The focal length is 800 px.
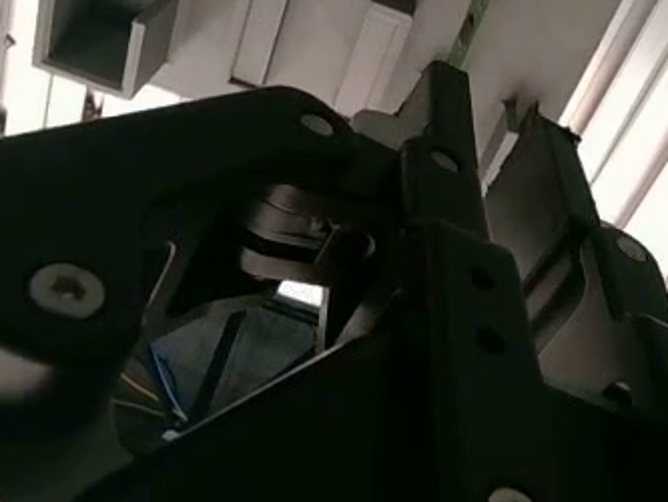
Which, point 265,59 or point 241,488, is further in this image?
point 265,59

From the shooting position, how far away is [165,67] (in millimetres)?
334

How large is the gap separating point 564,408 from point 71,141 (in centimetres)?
6.3

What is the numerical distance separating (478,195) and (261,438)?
5.5 cm

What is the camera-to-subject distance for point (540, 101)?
31.6 cm

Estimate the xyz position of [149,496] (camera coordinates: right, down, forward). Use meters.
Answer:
(-0.014, 0.019, 0.066)

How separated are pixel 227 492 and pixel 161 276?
0.037m

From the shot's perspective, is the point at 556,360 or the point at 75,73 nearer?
the point at 556,360

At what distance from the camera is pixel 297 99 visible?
0.122 meters

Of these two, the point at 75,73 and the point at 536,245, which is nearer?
the point at 536,245

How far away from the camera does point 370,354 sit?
0.087m

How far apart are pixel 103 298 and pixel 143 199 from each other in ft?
0.052

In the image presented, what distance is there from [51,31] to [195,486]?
260 millimetres

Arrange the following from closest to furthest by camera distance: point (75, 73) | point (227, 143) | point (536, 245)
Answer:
point (227, 143) < point (536, 245) < point (75, 73)

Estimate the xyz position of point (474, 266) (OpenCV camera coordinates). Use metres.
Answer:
(0.017, 0.002, 0.094)

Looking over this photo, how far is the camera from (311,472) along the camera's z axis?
0.073 meters

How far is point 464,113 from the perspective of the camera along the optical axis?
0.137 m

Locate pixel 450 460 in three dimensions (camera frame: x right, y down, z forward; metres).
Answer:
(0.010, 0.018, 0.070)

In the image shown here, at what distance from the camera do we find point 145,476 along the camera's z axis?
0.223 feet

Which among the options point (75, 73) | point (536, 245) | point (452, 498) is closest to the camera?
point (452, 498)

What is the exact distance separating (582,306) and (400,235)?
0.032 meters

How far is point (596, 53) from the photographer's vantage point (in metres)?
0.306

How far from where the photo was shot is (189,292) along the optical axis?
0.107 m
